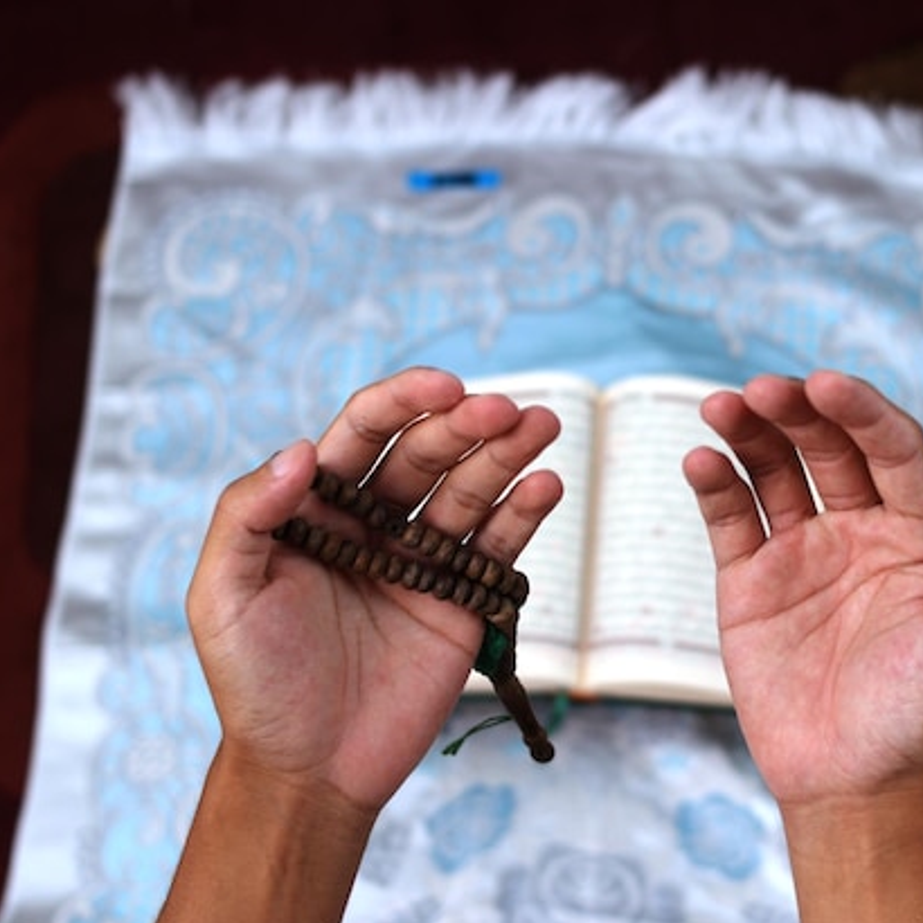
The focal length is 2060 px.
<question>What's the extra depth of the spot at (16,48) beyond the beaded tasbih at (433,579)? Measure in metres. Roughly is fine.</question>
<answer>0.6 m</answer>
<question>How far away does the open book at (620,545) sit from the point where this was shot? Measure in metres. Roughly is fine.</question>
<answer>1.2 m</answer>
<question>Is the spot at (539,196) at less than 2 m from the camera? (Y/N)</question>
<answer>Y</answer>
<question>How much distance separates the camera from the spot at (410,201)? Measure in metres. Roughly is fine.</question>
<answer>1.4 m</answer>
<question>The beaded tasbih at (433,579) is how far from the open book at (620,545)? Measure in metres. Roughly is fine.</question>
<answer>0.3 m</answer>
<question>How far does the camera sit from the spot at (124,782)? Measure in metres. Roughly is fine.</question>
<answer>1.2 m</answer>
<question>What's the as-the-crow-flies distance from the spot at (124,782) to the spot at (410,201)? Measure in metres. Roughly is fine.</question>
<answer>0.4 m</answer>
